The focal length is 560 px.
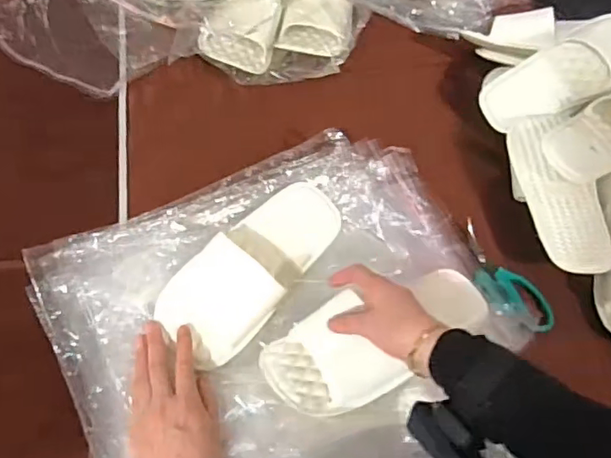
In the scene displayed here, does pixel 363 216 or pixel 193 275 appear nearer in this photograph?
pixel 193 275

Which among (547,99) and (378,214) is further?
(547,99)

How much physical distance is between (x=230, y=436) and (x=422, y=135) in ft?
1.591

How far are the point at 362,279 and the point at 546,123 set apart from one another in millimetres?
371

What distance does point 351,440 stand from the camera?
50.1 centimetres

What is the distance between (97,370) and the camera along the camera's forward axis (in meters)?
0.533

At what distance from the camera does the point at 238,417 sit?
52.3 cm

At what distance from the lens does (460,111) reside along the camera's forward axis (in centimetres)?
83.9

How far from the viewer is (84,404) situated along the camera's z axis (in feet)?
1.689

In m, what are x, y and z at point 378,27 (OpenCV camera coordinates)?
(0.115, -0.321, 0.895)

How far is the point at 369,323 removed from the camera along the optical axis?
0.493m

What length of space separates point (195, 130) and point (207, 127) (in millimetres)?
18

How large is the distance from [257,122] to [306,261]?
254 millimetres

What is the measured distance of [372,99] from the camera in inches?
32.36

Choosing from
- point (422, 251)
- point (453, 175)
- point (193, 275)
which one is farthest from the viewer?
point (453, 175)

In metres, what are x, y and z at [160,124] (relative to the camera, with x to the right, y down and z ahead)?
(-0.196, -0.140, 0.748)

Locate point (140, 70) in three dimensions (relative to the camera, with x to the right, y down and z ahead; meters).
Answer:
(-0.237, -0.228, 0.798)

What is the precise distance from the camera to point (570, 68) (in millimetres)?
767

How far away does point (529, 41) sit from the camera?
31.38 inches

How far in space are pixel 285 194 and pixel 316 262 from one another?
8.7cm

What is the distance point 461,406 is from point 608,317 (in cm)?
30.6

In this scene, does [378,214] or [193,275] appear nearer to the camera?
[193,275]

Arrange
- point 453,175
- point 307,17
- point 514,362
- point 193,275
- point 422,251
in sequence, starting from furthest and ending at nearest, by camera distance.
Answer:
point 307,17
point 453,175
point 422,251
point 193,275
point 514,362
